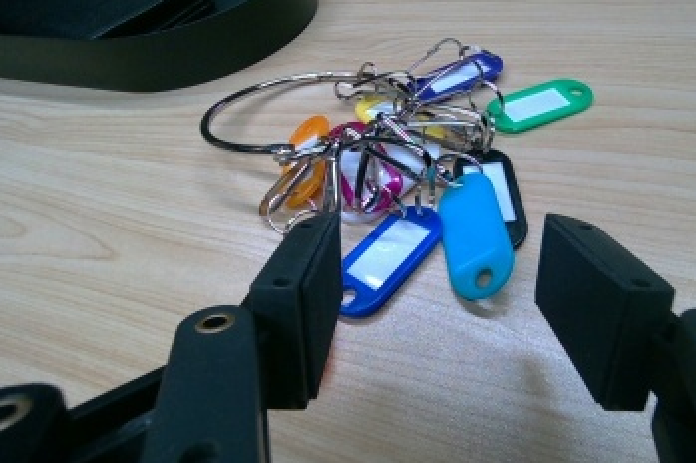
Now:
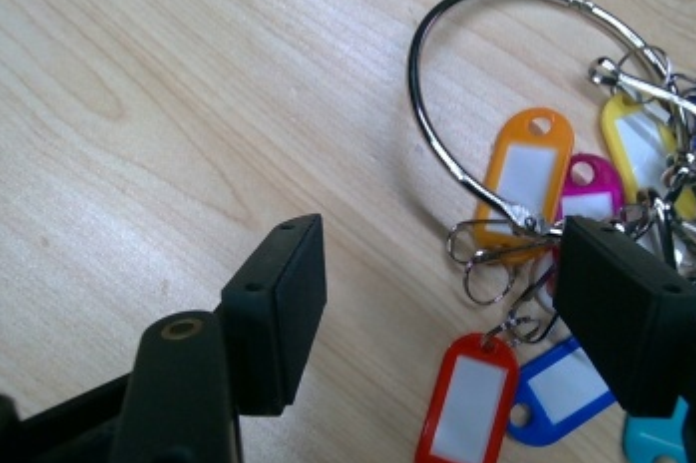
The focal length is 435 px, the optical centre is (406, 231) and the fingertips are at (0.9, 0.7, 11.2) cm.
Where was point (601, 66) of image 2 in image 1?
[339, 86]
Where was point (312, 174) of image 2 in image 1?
[158, 214]
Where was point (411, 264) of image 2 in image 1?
[235, 236]
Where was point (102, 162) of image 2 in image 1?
[4, 262]
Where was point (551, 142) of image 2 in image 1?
[315, 128]
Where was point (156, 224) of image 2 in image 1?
[39, 282]
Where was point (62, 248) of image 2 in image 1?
out of view
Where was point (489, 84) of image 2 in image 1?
[278, 129]
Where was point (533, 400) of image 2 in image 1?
[355, 282]
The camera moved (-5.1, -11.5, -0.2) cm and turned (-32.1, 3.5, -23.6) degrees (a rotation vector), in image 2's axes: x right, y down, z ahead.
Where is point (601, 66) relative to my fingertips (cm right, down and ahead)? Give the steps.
Match in image 1: (339, 86)
Lens distortion: small
Without the rotation = (339, 86) rotated by (32.1, -3.5, 23.6) degrees = (436, -328)
Shift in y = -328 - 66 = -394 px
Pixels from centre = -328 - 231 = -559 px
Depth = (focal length * move down - pixels from centre * move ahead) / shift = (435 * (-11.5) - (-559) * (-0.2)) / (-394) = (-5002.5 - 111.8) / (-394) = -5114.3 / (-394) = 13.0 cm
Right of the camera = (x - centre x) * depth / focal length = (601 - 406) * 13.0 / 435 = 5.8 cm
Down from the camera = (y - centre y) * depth / focal length = (66 - 231) * 13.0 / 435 = -4.9 cm
Offset = (right, down, depth) - fingertips = (5.8, -4.9, 13.0) - (0.9, 0.7, 11.2) = (4.9, -5.6, 1.8) cm
Between the fingers? no
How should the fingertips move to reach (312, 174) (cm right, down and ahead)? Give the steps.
Match in image 1: (158, 214)
Lens distortion: small
Without the rotation = (158, 214) rotated by (32.1, -3.5, 23.6) degrees = (137, -223)
Shift in y = -223 - 174 = -397 px
Pixels from centre = -223 - 231 = -454 px
Depth = (focal length * move down - pixels from centre * move ahead) / shift = (435 * (-11.5) - (-454) * (-0.2)) / (-397) = (-5002.5 - 90.8) / (-397) = -5093.3 / (-397) = 12.8 cm
Right of the camera = (x - centre x) * depth / focal length = (312 - 406) * 12.8 / 435 = -2.8 cm
Down from the camera = (y - centre y) * depth / focal length = (174 - 231) * 12.8 / 435 = -1.7 cm
Offset = (right, down, depth) - fingertips = (-2.8, -1.7, 12.8) - (0.9, 0.7, 11.2) = (-3.7, -2.4, 1.6) cm
Between the fingers? no
